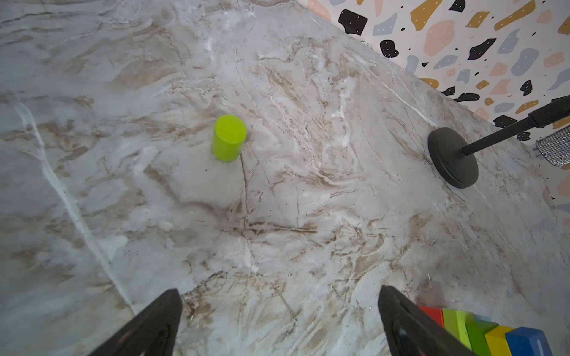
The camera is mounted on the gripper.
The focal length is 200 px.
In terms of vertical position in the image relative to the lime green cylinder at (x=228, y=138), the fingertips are further down.
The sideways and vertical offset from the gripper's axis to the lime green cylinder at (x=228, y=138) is 4.6 cm to the left and 4.3 cm up.
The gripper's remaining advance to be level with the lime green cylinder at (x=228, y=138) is 12.2 cm.
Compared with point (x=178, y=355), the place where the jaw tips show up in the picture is higher.
